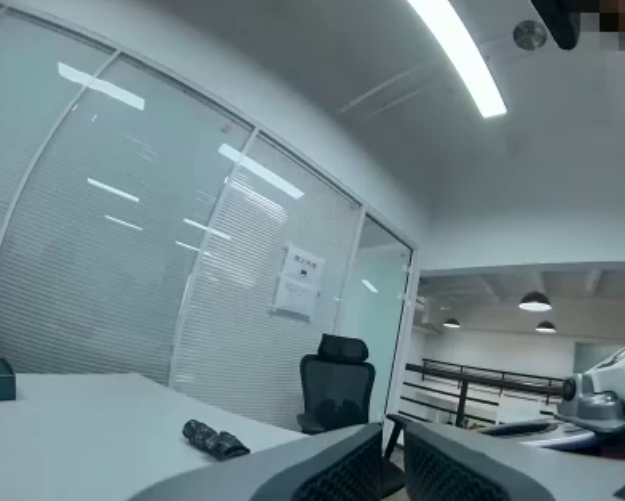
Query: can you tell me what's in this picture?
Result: it's a tilted view of an office with a white table, a black mesh chair, a glass wall with blinds, and an open area with hanging lamps and a dark railing beyond.
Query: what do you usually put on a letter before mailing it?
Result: a postage stamp
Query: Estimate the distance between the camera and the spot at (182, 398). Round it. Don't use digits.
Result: Three feet.
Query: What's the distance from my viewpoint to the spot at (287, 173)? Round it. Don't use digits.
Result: Six feet.
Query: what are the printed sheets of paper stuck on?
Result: the glass partition wall
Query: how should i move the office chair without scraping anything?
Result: hold it by the backrest and roll it slowly, keeping it clear of the glass and the table.
